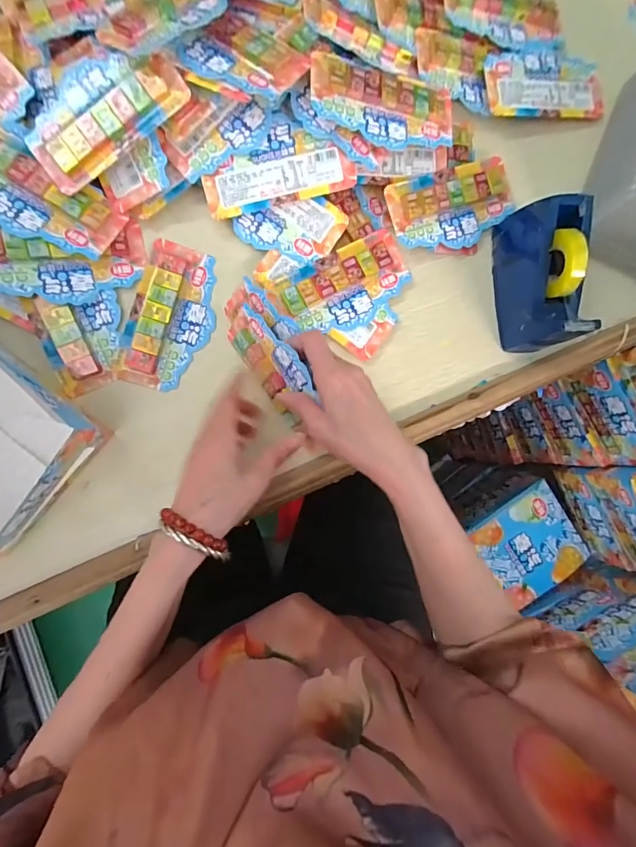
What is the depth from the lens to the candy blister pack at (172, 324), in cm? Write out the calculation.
Opposite edges: (193, 250), (146, 385)
True size parallel to the image plane ≈ 14.3 cm
Apparent size = √((193 - 146)² + (385 - 250)²) = 143 px
Focal length ≈ 410 px
Depth = focal length · true size / apparent size = 410 · 14.3 / 143 = 41.0 cm
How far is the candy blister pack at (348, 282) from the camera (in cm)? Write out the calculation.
Opposite edges: (279, 310), (397, 246)
True size parallel to the image plane ≈ 13.8 cm
Apparent size = √((397 - 279)² + (310 - 246)²) = 134 px
Depth = focal length · true size / apparent size = 410 · 13.8 / 134 = 42.2 cm
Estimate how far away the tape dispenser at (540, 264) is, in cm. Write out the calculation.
Opposite edges: (547, 197), (546, 347)
True size parallel to the image plane ≈ 14.8 cm
Apparent size = √((547 - 546)² + (347 - 197)²) = 150 px
Depth = focal length · true size / apparent size = 410 · 14.8 / 150 = 40.5 cm
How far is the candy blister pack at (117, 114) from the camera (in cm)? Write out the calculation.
Opposite edges: (35, 159), (162, 55)
True size parallel to the image plane ≈ 14.5 cm
Apparent size = √((162 - 35)² + (159 - 55)²) = 164 px
Depth = focal length · true size / apparent size = 410 · 14.5 / 164 = 36.2 cm
